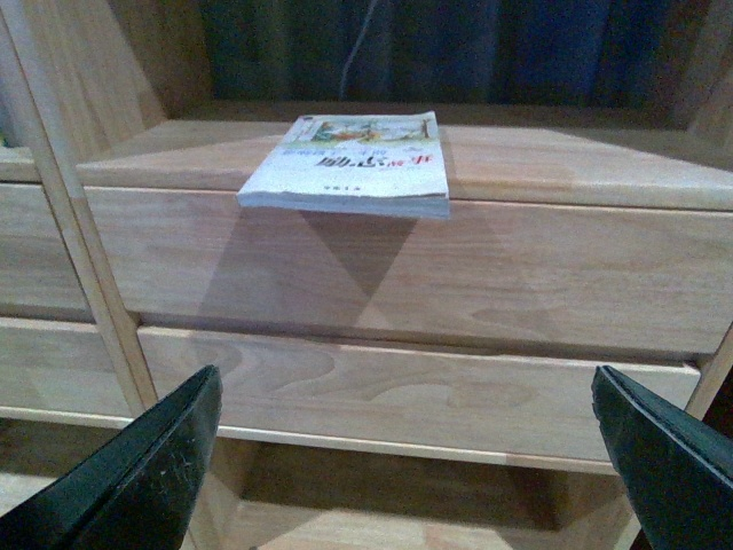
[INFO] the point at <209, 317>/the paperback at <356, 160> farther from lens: The point at <209, 317>
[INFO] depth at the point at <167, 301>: 441 millimeters
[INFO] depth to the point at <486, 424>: 480 millimeters
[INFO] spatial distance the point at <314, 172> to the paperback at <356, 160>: 38 millimeters
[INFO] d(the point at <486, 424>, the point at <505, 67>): 482 millimeters
